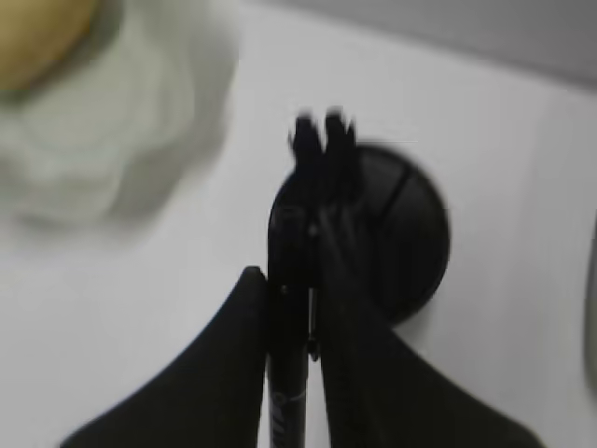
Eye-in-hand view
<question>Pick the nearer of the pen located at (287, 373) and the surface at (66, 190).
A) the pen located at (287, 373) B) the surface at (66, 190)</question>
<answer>A</answer>
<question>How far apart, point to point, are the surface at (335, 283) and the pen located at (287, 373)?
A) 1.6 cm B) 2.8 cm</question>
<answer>B</answer>
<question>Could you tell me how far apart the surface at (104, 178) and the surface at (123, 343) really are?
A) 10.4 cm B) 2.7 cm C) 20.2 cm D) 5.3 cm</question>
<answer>A</answer>
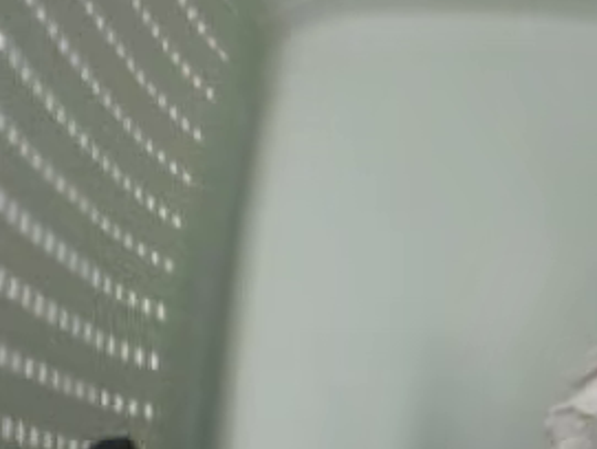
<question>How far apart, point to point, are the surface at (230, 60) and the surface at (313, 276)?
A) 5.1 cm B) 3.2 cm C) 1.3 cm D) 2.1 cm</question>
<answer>A</answer>
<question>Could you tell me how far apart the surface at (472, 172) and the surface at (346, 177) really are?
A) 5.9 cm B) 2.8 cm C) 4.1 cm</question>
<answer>B</answer>
